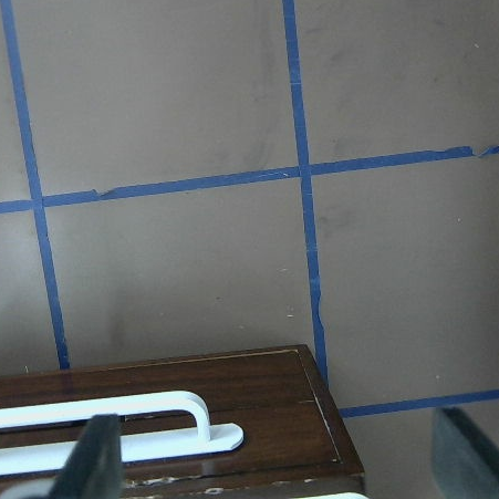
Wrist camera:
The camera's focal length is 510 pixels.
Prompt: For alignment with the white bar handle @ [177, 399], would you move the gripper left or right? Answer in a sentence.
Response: Relative to the end effector, the white bar handle @ [177, 399] falls on the left.

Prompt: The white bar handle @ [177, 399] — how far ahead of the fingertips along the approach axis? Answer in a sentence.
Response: For the fingertips to be even with the white bar handle @ [177, 399], the arm must advance 15.8 centimeters.

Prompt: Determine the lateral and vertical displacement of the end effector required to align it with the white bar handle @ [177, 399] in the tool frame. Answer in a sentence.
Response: In the gripper frame, pointing the fingers straight at the white bar handle @ [177, 399] calls for a shift of 4.9 centimeters left and 6.1 centimeters down.

